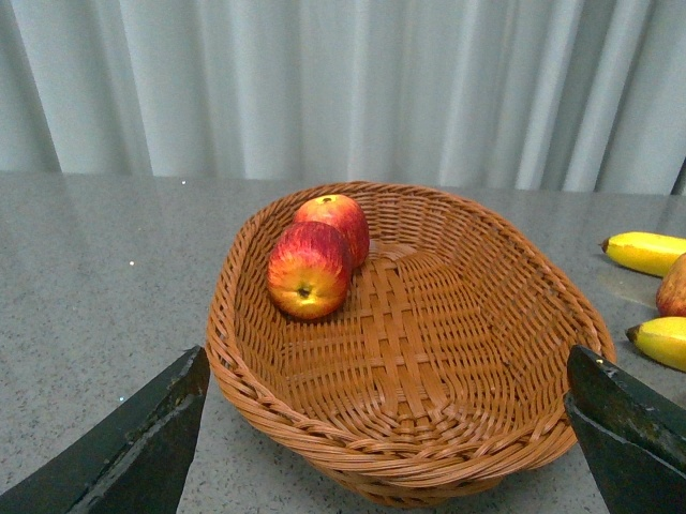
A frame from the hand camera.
If the long yellow banana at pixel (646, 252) were pushed to the right in the image, would it end up nearer the photo's centre? -> No.
Which side border of the image, left or right, has less space between it and the long yellow banana? -> Right.
